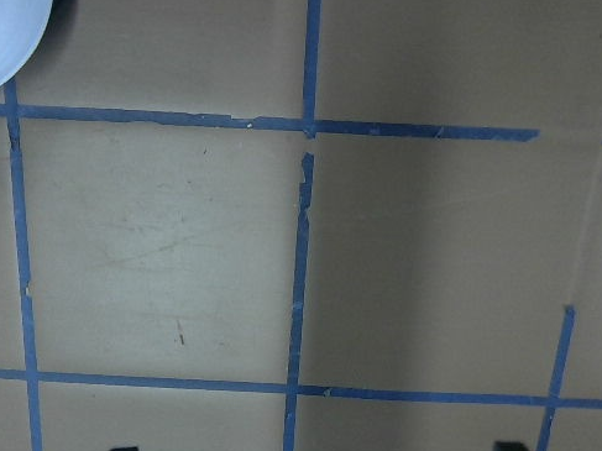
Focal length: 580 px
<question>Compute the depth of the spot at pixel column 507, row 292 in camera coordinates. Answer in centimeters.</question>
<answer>51.7</answer>
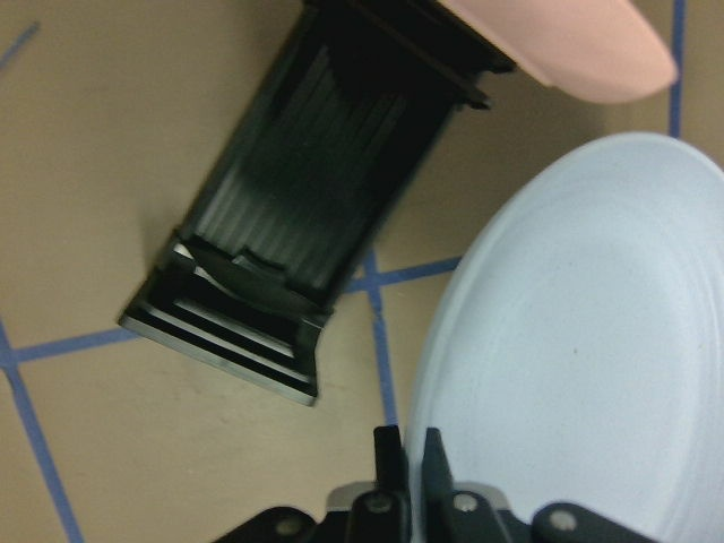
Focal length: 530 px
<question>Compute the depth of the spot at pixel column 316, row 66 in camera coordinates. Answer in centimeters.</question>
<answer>32.2</answer>
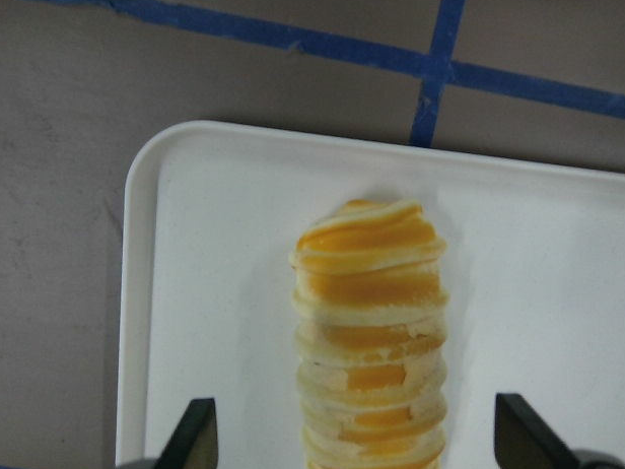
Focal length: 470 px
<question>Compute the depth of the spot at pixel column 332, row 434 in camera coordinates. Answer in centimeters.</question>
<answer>19.3</answer>
